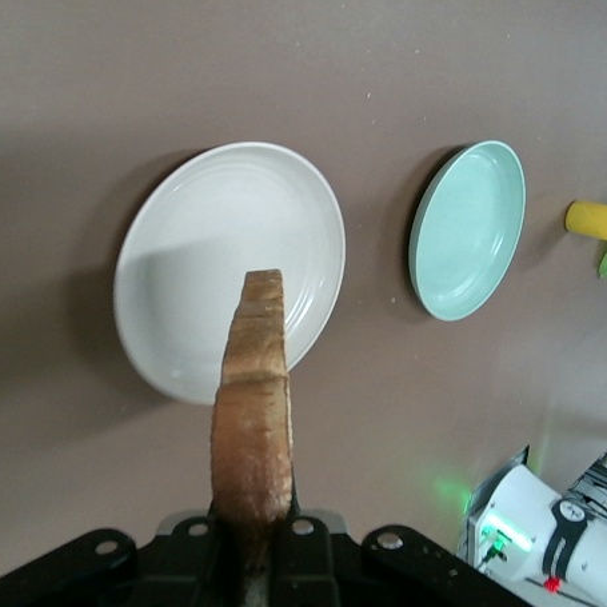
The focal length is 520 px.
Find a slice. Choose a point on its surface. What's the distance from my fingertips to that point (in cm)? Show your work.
Where the fingertips would meet: at (258, 487), depth ≈ 16.4 cm
Slice: at (252, 407), depth ≈ 12.6 cm
Ahead = object depth - fingertip depth = 12.6 - 16.4 = -3.8 cm
Right of the fingertips ≈ 0.1 cm
Down from the fingertips ≈ -3.4 cm
Distance = sqrt(ahead^2 + right^2 + down^2) = sqrt((-3.8)^2 + 0.1^2 + (-3.4)^2) = 5.1 cm
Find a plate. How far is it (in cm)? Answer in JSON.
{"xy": [219, 235], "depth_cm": 37.5}
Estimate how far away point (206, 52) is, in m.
0.34
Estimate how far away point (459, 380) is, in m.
0.71
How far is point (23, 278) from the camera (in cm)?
31.2
